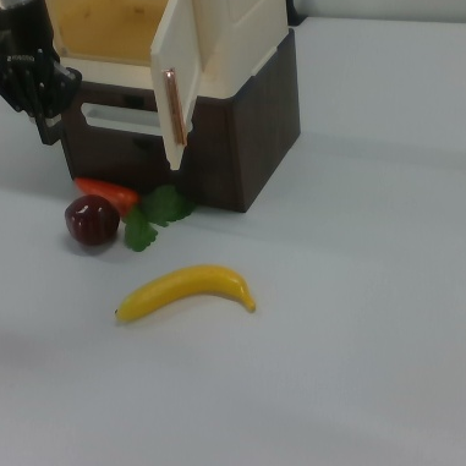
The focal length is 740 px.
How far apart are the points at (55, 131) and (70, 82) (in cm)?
8.3
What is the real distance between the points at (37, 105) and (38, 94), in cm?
2.0
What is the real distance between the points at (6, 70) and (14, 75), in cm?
1.1
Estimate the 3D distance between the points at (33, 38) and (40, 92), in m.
0.08
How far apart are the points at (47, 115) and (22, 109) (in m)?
0.03
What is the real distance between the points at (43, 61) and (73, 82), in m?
0.04
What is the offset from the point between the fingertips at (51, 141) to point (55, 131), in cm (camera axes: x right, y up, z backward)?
0.8, 1.1, 1.7
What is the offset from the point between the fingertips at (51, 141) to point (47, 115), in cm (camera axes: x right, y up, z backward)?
0.1, 2.9, 3.4
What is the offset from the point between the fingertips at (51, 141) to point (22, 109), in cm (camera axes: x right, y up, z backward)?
-3.0, 3.7, 2.2
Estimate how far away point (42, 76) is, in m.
0.84
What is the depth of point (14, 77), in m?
0.85
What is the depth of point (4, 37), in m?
0.80
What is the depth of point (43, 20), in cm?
81.3
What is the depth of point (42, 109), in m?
0.86
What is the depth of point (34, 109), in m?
0.87
